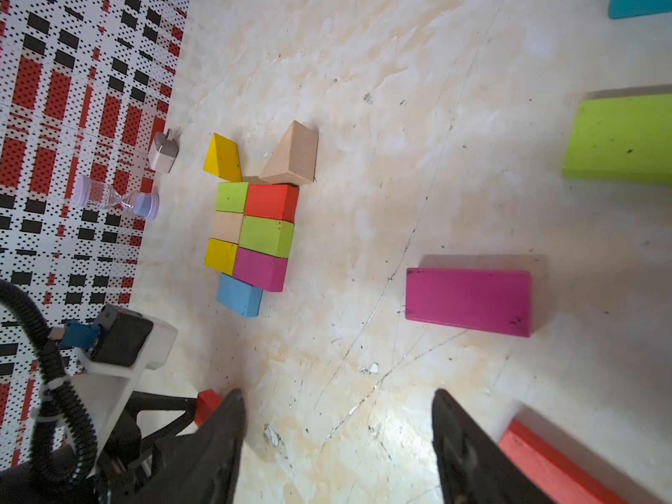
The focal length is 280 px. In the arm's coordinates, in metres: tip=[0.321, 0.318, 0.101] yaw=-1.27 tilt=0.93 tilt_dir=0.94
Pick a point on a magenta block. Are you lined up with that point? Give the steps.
Magenta block: at (480, 300)
Where the gripper would land if it went straight down: (432, 373)
Offset right in the picture ≈ 0.033 m
Offset up in the picture ≈ 0.037 m
Picture right, in the arm's axes = (cos(yaw), sin(yaw)) = (cos(-1.27), sin(-1.27)) = (0.296, -0.955)
Picture up, in the arm's axes = (-sin(yaw), cos(yaw)) = (0.955, 0.296)
Move = offset right * picture right + offset up * picture up = 0.033 * (0.296, -0.955) + 0.037 * (0.955, 0.296) = (0.045, -0.021) m
Goal = tip + move = (0.321, 0.318) + (0.045, -0.021) = (0.366, 0.297) m
Distance to move = sqrt(0.045^2 + (-0.021)^2) = 0.050 m
Lined up (within 0.02 m)? 0.050 >= 0.02, so no
